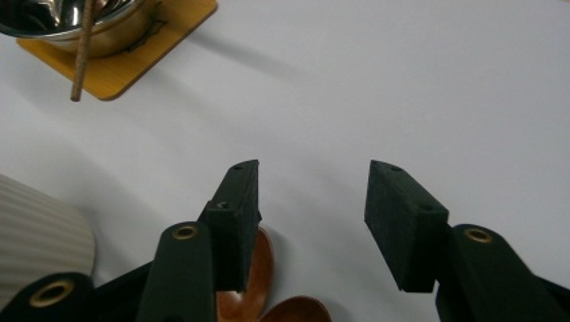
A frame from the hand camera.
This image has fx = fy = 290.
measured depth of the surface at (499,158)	186 mm
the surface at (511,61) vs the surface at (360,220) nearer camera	The surface at (360,220)
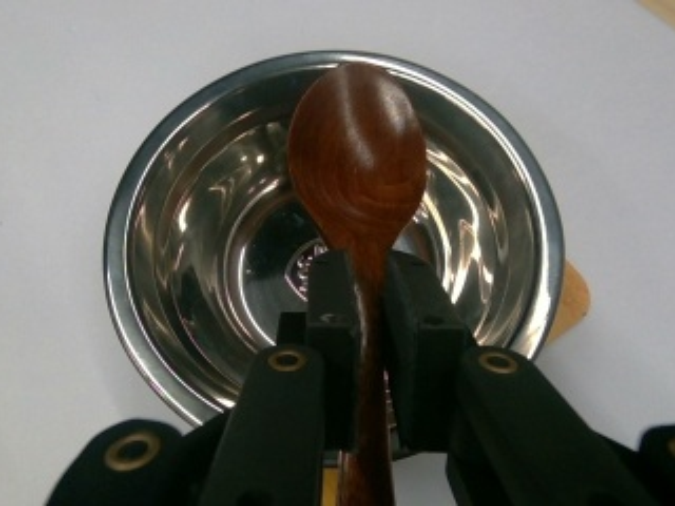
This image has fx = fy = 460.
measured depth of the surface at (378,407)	86 mm
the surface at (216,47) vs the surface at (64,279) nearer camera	The surface at (64,279)
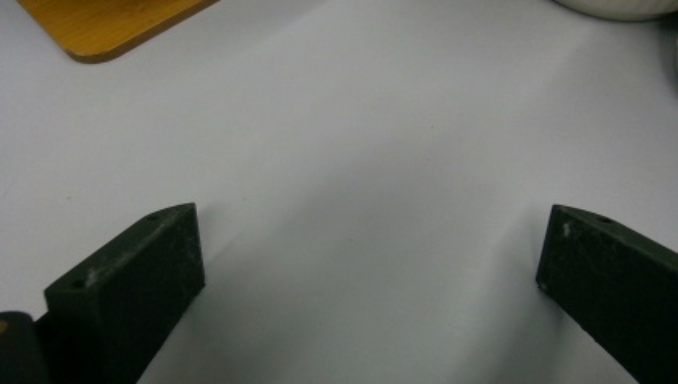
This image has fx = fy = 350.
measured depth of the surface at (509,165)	114 mm
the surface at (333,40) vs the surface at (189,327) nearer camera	The surface at (189,327)
